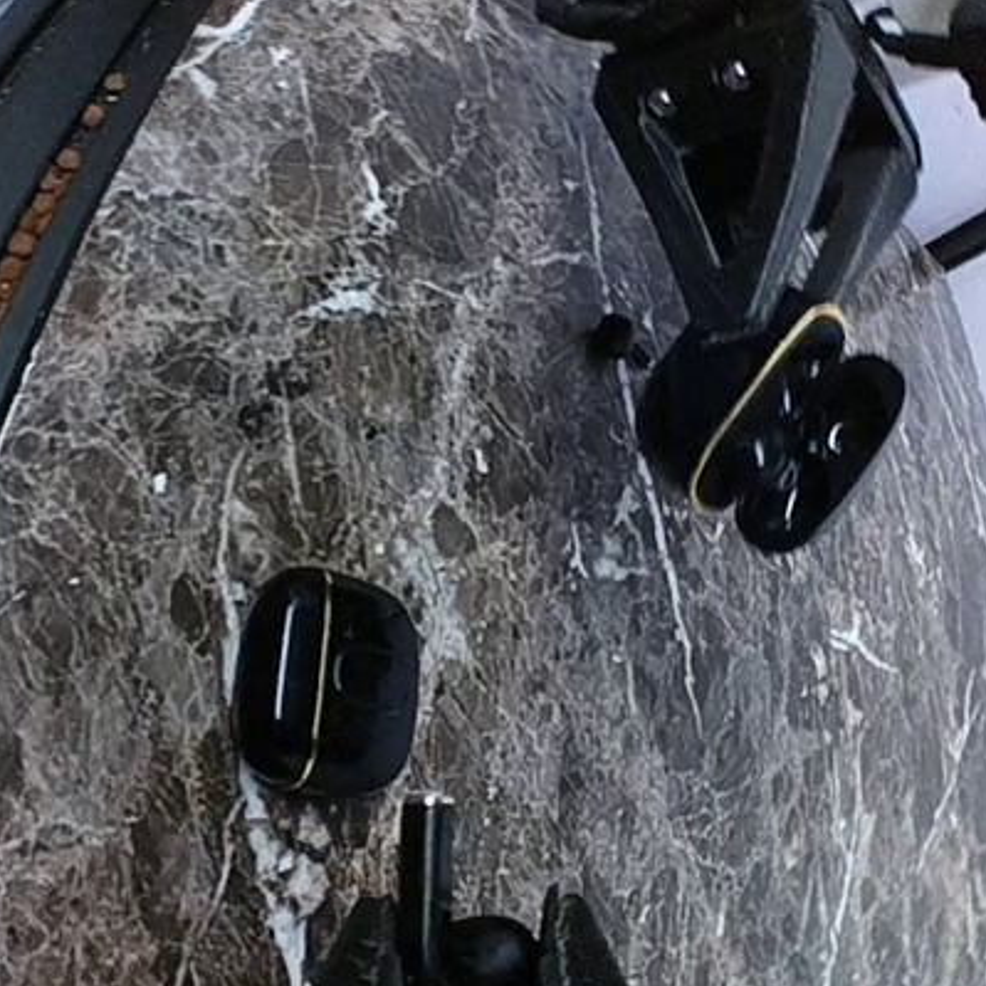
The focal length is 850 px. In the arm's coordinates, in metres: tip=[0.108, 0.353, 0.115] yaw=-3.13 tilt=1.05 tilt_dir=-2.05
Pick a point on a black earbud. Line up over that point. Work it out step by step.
Black earbud: at (468, 969)
Spot straight below the gripper: (466, 933)
Error right in the picture ~ -0.010 m
Error up in the picture ~ -0.003 m
Picture right, in the arm's axes = (cos(yaw), sin(yaw)) = (cos(-3.13), sin(-3.13)) = (-1.000, -0.012)
Picture up, in the arm's axes = (-sin(yaw), cos(yaw)) = (0.012, -1.000)
Move = error right * picture right + error up * picture up = -0.010 * (-1.000, -0.012) + (-0.003) * (0.012, -1.000) = (0.010, 0.003) m
Target = tip + move = (0.108, 0.353) + (0.010, 0.003) = (0.118, 0.356) m
Length of the move = sqrt(0.010**2 + 0.003**2) = 0.010 m
Already lined up (within 0.02 m)? 0.010 < 0.02, so yes
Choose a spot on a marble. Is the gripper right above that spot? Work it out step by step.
Marble: at (369, 223)
Spot straight below the gripper: (466, 933)
Error right in the picture ~ 0.040 m, after correcting for the viewing angle (in raw pixels, the point is left of the landing spot)
Error up in the picture ~ 0.207 m
Picture right, in the arm's axes = (cos(yaw), sin(yaw)) = (cos(-3.13), sin(-3.13)) = (-1.000, -0.012)
Picture up, in the arm's axes = (-sin(yaw), cos(yaw)) = (0.012, -1.000)
Move = error right * picture right + error up * picture up = 0.040 * (-1.000, -0.012) + 0.207 * (0.012, -1.000) = (-0.038, -0.207) m
Target = tip + move = (0.108, 0.353) + (-0.038, -0.207) = (0.070, 0.146) m
Length of the move = sqrt((-0.038)**2 + (-0.207)**2) = 0.210 m
Lined up (within 0.02 m)? 0.210 >= 0.02, so no
